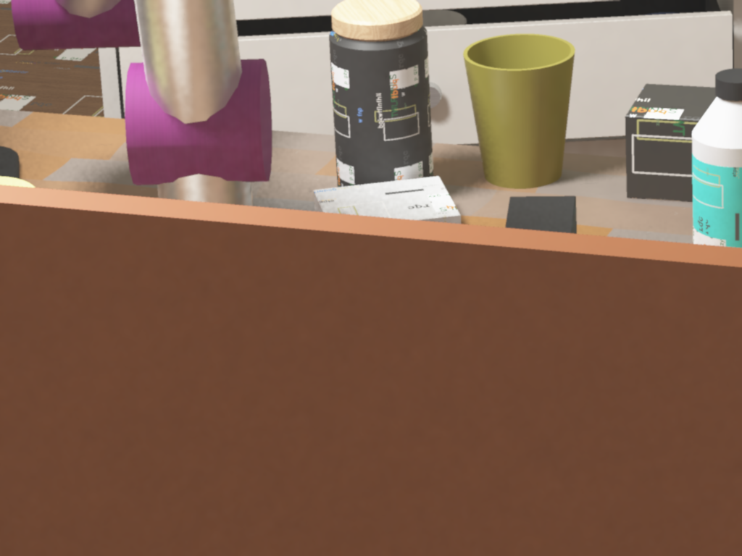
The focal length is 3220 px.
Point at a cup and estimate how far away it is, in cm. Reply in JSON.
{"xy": [520, 106], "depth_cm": 235.2}
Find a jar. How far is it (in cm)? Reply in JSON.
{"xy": [380, 92], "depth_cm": 231.7}
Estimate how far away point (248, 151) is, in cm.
214.6
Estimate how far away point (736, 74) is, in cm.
219.4
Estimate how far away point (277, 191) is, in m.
2.406
